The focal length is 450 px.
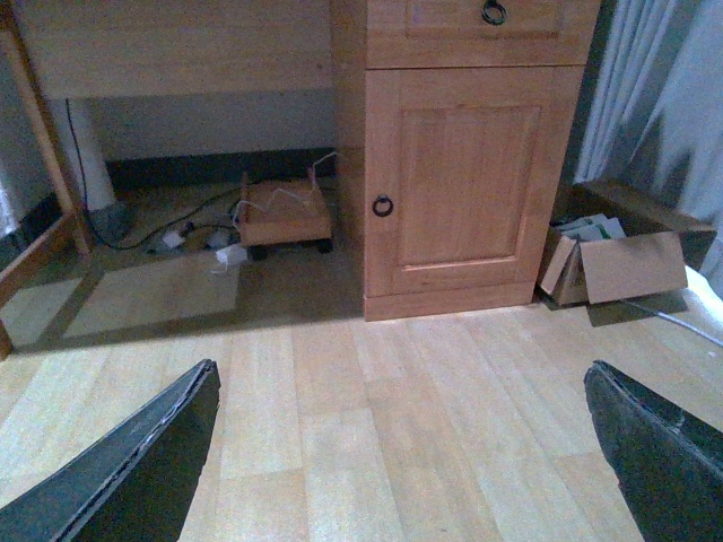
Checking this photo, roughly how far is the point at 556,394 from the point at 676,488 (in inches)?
32.89

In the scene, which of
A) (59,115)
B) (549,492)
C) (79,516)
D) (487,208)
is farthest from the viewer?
(59,115)

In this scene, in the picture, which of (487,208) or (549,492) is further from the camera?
(487,208)

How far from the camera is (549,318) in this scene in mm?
1024

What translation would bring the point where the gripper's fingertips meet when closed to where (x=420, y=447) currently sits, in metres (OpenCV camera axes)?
(0.089, 0.259, 0.636)

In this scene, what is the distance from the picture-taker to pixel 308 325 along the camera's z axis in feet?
3.37

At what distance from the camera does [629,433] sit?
85 millimetres

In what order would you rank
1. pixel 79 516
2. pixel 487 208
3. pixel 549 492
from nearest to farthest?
pixel 79 516, pixel 549 492, pixel 487 208

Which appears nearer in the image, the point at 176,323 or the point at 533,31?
the point at 533,31

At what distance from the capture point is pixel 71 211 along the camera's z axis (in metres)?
1.25

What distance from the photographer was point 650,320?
100.3 centimetres

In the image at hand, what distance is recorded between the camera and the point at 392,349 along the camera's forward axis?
0.95 meters

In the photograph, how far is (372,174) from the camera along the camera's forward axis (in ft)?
2.84

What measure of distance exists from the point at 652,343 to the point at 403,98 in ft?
2.36

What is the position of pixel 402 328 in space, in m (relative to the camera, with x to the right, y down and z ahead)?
(0.092, 0.116, 1.012)

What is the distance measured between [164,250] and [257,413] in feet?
2.48

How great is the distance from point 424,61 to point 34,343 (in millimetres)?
1006

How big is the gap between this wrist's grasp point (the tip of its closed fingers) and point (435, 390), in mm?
783

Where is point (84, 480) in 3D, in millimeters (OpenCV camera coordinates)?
(-41, 30, 66)

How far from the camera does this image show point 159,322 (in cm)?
104.2

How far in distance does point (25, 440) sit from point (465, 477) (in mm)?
731

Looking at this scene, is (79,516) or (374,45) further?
(374,45)

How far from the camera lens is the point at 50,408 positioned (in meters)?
0.81

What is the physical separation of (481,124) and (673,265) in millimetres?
498

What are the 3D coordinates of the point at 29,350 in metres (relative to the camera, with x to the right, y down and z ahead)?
(-0.721, 0.161, 0.968)

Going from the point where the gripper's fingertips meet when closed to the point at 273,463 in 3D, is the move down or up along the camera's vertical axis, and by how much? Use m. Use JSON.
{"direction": "down", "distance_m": 0.276}

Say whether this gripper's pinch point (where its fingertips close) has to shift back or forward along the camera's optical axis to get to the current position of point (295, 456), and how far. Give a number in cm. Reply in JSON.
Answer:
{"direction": "forward", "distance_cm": 62.6}
